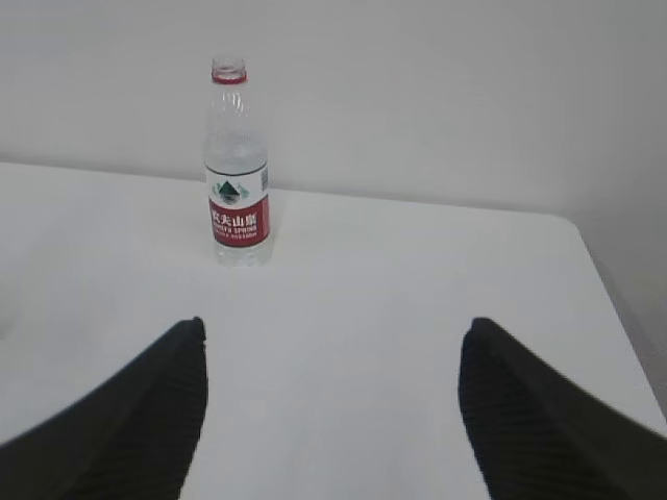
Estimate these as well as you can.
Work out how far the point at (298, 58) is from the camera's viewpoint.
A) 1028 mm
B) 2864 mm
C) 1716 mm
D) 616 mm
D)
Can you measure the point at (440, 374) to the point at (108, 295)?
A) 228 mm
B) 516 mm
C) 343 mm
C)
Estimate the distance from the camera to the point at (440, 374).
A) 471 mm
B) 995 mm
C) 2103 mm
A)
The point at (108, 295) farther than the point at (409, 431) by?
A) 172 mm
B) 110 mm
B)
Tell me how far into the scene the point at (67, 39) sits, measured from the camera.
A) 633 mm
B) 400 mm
A)
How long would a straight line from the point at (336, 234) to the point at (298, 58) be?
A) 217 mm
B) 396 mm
A)
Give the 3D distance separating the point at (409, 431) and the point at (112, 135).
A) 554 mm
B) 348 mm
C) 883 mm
A)
